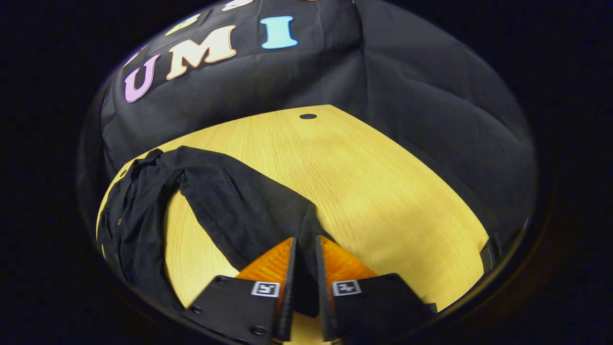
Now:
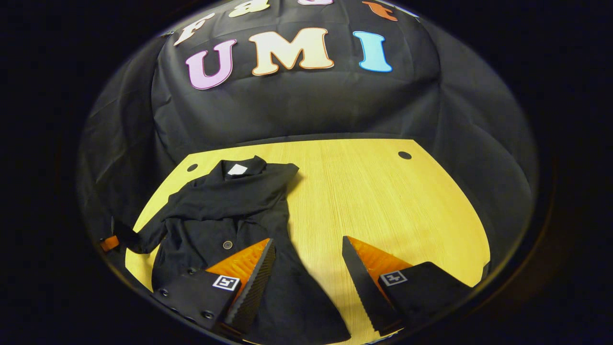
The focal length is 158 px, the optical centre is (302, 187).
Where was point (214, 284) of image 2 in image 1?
on the gripper
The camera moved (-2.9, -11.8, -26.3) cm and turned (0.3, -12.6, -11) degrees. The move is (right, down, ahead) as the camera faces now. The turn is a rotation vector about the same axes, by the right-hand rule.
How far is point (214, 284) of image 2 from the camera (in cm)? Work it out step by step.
Match in image 1: it moves with the camera, so can't triangulate
Depth ≈ 6.0 cm
